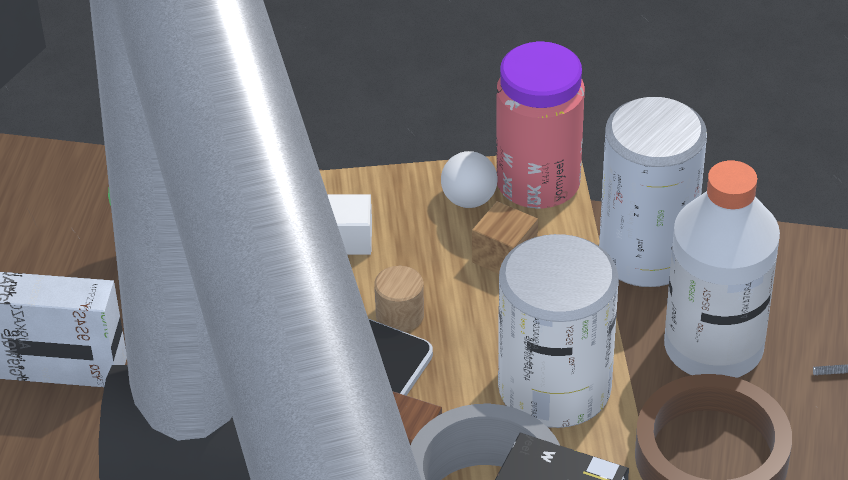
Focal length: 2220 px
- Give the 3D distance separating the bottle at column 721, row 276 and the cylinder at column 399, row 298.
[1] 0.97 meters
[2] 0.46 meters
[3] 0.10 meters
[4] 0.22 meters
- [4] 0.22 meters
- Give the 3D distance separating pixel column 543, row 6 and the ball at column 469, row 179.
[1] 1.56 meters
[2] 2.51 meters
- [1] 1.56 meters
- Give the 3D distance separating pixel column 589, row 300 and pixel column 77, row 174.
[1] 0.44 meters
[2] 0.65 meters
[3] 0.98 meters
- [1] 0.44 meters
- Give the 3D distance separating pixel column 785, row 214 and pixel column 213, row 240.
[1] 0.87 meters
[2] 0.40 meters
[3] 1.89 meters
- [3] 1.89 meters
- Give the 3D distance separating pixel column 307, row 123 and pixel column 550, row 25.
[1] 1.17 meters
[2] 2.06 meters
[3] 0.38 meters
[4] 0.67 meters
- [3] 0.38 meters
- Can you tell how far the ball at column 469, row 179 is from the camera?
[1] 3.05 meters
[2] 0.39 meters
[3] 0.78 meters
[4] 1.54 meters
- [4] 1.54 meters
